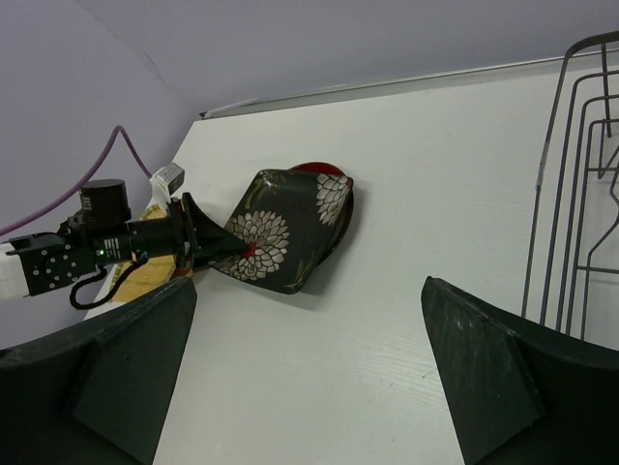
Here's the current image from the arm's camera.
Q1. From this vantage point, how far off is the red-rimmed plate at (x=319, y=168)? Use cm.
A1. about 59 centimetres

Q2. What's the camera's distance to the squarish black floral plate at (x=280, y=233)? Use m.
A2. about 0.56 metres

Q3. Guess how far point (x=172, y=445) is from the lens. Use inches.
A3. about 20 inches

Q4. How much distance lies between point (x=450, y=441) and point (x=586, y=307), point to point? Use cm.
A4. about 17 centimetres

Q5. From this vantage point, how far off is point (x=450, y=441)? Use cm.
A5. about 35 centimetres

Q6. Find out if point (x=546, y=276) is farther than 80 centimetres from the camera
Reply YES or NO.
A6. NO

